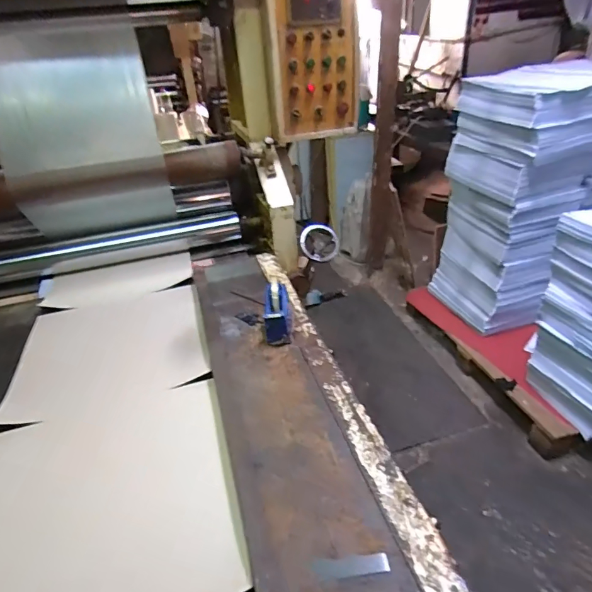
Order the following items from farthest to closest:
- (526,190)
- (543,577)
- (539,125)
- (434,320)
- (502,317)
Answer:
(434,320), (502,317), (526,190), (539,125), (543,577)

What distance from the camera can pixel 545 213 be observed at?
1.789m

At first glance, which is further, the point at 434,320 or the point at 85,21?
the point at 434,320

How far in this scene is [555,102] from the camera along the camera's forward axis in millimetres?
1505

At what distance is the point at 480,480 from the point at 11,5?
2335 millimetres

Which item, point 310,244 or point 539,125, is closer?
point 310,244

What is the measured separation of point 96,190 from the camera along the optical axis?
1394 millimetres

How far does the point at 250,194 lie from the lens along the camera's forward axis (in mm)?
1573

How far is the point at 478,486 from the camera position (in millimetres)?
1557

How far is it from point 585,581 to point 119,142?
198.9cm

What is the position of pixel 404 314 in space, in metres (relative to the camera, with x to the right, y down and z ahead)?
(0.662, 0.113, 2.565)

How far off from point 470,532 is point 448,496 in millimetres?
135

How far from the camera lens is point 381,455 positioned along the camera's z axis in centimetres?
73.3

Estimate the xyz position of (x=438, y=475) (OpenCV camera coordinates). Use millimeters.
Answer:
(540, 678, 1593)

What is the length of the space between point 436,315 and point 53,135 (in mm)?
1954

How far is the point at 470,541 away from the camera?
1392mm

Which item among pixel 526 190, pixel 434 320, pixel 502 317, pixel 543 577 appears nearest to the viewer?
pixel 543 577

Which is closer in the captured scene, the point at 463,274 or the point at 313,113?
the point at 313,113

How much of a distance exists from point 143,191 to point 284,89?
57.7cm

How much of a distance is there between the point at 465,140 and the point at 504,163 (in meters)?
0.278

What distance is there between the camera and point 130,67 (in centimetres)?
125.9

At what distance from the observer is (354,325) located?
209.0 centimetres

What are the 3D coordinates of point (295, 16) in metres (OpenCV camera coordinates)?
(-0.001, -0.817, 1.230)
